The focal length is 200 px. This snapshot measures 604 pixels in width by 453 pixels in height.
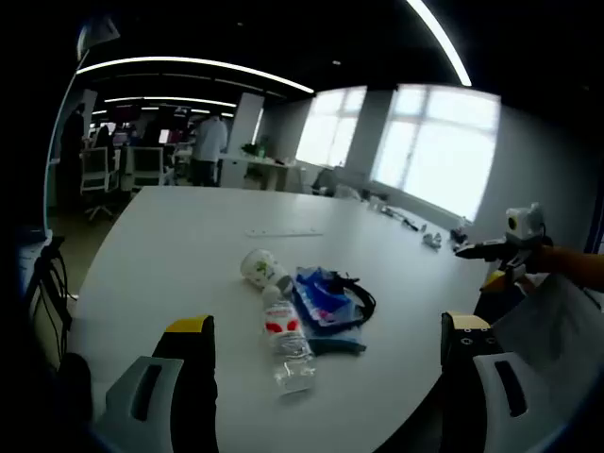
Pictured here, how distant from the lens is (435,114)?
209.7cm

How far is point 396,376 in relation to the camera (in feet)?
0.80

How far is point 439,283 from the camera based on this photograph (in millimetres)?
595

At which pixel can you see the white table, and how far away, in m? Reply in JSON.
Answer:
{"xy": [189, 236], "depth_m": 0.461}

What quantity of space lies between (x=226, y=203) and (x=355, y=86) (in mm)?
3748

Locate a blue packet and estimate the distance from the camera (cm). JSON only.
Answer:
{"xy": [323, 300], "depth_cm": 34.1}

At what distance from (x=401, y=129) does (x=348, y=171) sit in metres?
1.07

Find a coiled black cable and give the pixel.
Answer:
(363, 296)

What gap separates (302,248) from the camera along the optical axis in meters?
0.59

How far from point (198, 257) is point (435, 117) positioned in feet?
9.89

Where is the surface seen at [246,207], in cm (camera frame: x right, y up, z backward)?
(-31.9, 10.9, -80.2)

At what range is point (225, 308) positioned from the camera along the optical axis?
295 millimetres

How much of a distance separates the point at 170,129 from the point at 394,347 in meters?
3.59

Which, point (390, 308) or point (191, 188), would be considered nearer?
point (390, 308)

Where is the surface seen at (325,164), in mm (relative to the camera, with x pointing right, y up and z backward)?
(61, 1369, -3861)

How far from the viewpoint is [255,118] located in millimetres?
4772

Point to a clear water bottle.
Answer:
[286,340]

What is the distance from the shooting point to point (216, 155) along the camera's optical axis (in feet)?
7.54

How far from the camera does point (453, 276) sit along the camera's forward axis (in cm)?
68.8

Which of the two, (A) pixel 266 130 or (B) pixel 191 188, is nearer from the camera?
(B) pixel 191 188

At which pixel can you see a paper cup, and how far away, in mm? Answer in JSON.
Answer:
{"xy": [260, 268], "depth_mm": 352}

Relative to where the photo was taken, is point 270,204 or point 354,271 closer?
point 354,271
